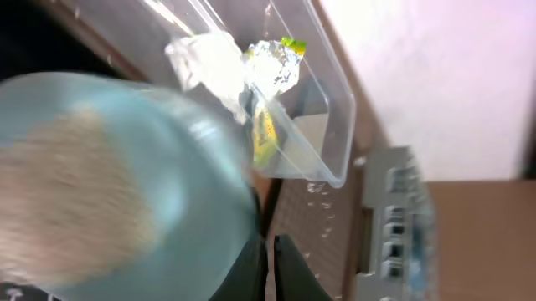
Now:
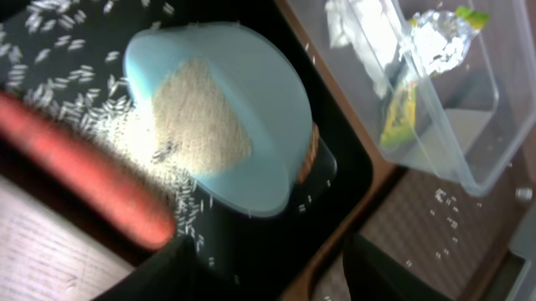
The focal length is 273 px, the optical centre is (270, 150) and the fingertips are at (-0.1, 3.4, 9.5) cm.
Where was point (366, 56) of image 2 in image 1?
[219, 91]
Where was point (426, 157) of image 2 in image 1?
[294, 166]
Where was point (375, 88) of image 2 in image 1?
[235, 116]
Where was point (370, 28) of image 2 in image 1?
[215, 64]
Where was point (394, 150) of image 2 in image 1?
[267, 166]
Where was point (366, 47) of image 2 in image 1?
[216, 82]
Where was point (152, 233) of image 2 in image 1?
out of view
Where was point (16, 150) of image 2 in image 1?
out of view
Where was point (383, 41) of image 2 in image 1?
[229, 73]
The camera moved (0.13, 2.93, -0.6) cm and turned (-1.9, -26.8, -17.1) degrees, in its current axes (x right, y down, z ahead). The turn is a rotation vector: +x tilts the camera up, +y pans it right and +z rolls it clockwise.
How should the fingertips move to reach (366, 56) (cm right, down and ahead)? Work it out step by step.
In image 1: (219, 91)
Lens distortion: small
Without the rotation = (219, 91) rotated by (1.9, 26.8, 17.1) degrees = (370, 86)
Disparity in y = 86 − 56 = 30 px
Pixels from centre = 86 − 150 = -64 px
Depth = (focal length × move down − pixels from centre × move ahead) / disparity = (273 × 2.93 − (-64) × (-0.6)) / 30 = (799.89 − 38.4) / 30 = 761.49 / 30 = 25.4 cm
Right of the camera ≈ 9.0 cm
Down from the camera ≈ -8.9 cm
From the fingertips = (right, down, depth) − fingertips = (9.0, -8.9, 25.4) − (-0.1, 3.4, 9.5) = (9.1, -12.3, 15.9) cm
Would the fingertips close on that exact spot? no
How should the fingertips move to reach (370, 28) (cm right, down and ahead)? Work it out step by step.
In image 1: (215, 64)
Lens distortion: small
Without the rotation = (215, 64) rotated by (1.9, 26.8, 17.1) degrees = (375, 57)
Disparity in y = 57 − 28 = 29 px
Pixels from centre = 57 − 150 = -93 px
Depth = (focal length × move down − pixels from centre × move ahead) / disparity = (273 × 2.93 − (-93) × (-0.6)) / 29 = (799.89 − 55.8) / 29 = 744.09 / 29 = 25.7 cm
Right of the camera ≈ 9.6 cm
Down from the camera ≈ -11.6 cm
From the fingertips = (right, down, depth) − fingertips = (9.6, -11.6, 25.7) − (-0.1, 3.4, 9.5) = (9.7, -15.0, 16.2) cm
Would the fingertips close on that exact spot? no
